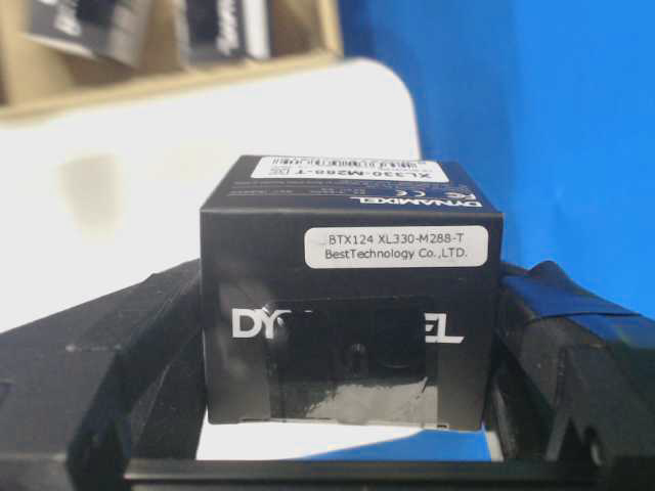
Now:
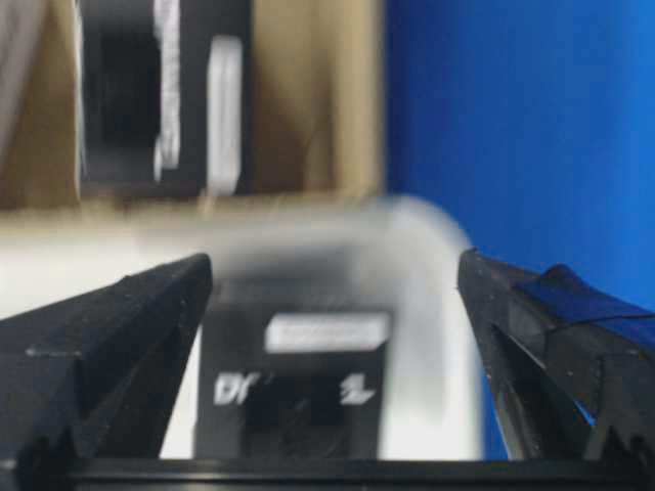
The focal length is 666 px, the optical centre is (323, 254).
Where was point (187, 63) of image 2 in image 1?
out of view
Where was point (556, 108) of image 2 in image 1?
out of view
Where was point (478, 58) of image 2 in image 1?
out of view
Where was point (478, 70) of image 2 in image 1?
out of view
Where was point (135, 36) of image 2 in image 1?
out of view
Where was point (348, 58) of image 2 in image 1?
out of view
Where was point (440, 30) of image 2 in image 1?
out of view
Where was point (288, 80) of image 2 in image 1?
out of view
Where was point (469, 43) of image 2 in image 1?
out of view
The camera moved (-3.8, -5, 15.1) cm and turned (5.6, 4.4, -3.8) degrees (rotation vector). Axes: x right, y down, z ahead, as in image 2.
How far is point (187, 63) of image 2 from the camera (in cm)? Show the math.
In image 1: out of view, so can't triangulate
Depth by eye ~ 18.4 cm
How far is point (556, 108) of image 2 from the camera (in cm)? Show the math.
In image 1: out of view, so can't triangulate
Depth by eye ~ 25.8 cm
